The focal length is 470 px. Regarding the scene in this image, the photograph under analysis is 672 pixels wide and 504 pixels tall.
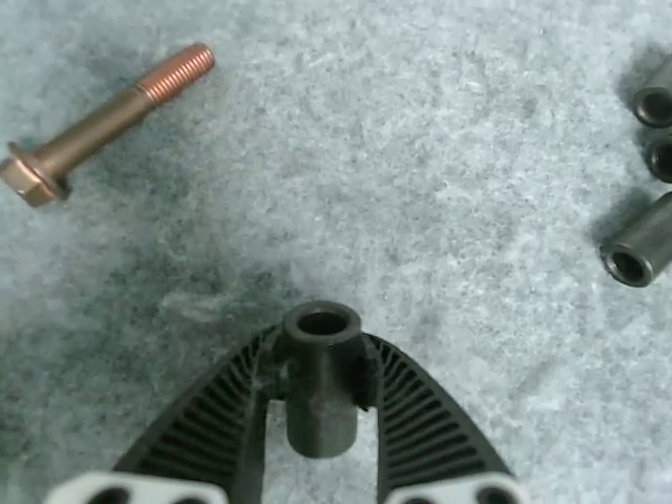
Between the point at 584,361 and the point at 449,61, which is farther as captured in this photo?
the point at 449,61

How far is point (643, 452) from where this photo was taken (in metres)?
0.143

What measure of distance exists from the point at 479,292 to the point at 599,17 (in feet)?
0.443

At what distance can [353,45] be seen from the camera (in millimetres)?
175

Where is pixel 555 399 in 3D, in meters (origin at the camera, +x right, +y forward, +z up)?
(0.063, 0.144, -0.045)

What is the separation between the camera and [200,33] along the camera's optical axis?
0.168 m

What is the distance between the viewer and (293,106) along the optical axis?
164mm

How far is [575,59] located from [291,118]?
117 mm

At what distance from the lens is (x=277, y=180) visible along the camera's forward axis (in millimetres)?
154

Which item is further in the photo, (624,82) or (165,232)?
(624,82)

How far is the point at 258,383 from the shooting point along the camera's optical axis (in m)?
0.102

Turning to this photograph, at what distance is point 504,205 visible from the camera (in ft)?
0.535

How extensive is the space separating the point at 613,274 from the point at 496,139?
2.41 inches

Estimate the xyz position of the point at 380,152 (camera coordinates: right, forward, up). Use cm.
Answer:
(1.1, 16.3, 3.4)

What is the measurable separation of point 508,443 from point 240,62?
15.1 cm

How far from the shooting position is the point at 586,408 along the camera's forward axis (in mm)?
145

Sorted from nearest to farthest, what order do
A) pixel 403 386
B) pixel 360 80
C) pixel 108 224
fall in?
pixel 403 386, pixel 108 224, pixel 360 80
